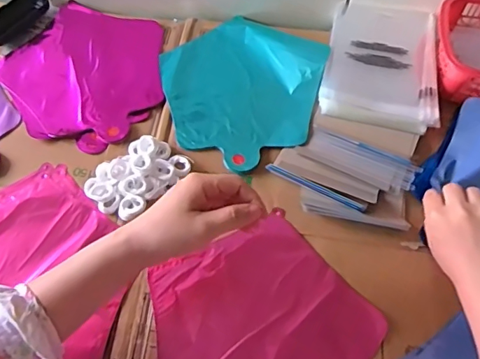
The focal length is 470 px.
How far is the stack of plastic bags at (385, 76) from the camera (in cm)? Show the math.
Edges: (378, 5), (379, 126)
Physical size ≈ 16.0 cm
Size in pixels = √((379 − 378)² + (126 − 5)²) = 121 px
Depth = focal length × physical size ÷ size in pixels = 470 × 16.0 ÷ 121 = 62.1 cm
